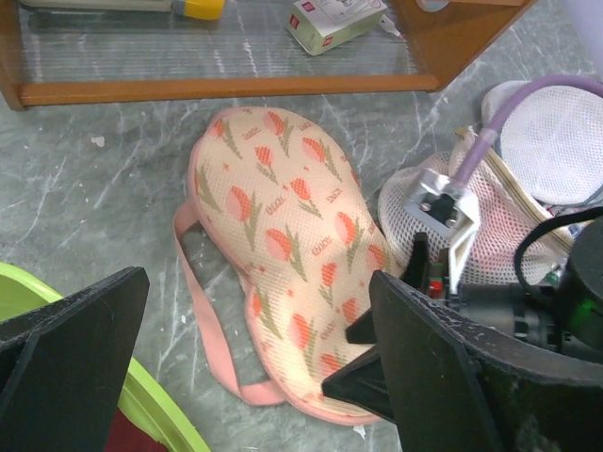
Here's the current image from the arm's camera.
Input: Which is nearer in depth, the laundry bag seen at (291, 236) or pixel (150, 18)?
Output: The laundry bag seen at (291, 236)
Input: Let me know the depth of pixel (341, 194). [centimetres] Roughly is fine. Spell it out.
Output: Thirty-nine centimetres
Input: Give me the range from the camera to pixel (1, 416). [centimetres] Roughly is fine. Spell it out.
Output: Seven centimetres
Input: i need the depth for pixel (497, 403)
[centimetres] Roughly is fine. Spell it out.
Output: Seven centimetres
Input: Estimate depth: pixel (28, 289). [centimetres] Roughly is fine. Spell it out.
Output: Twenty-five centimetres
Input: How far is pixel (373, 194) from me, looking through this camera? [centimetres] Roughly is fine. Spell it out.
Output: Forty-seven centimetres
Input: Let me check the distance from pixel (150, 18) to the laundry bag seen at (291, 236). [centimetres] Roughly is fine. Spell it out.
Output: Thirty centimetres
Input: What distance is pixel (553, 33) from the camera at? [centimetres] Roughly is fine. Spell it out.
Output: Seventy centimetres
